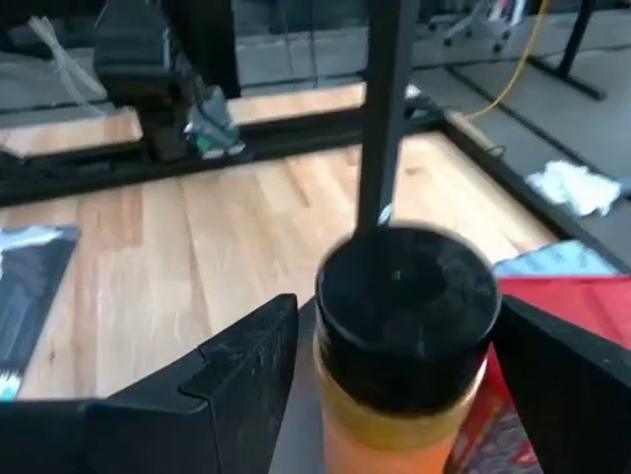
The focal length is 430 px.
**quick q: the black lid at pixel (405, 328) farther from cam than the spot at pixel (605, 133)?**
No

